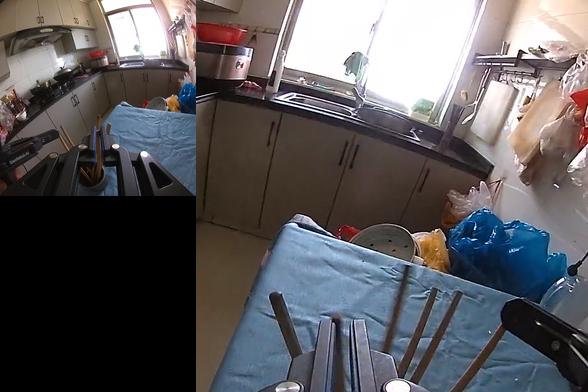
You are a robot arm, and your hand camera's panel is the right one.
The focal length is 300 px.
the blue cloth table at <346, 276> camera distance - 49.0 cm.
the spot at <402, 60> camera distance - 188.2 cm.
the blue plastic bag at <503, 252> camera distance - 84.4 cm.
the white colander at <386, 242> camera distance - 96.9 cm.
the spot at <480, 77> camera distance - 174.8 cm.
